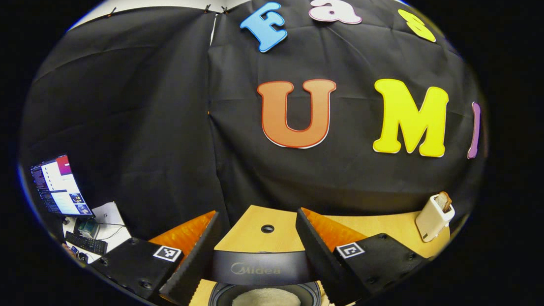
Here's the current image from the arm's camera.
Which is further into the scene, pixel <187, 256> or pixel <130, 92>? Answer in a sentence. Pixel <130, 92> is the farther one.
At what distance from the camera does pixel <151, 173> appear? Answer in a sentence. The depth is 22.1 in.
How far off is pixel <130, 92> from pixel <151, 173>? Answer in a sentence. They're about 16.9 in apart.
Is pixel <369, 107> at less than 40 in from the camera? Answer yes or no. yes
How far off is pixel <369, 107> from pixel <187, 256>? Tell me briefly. Straight line: 22.5 in.
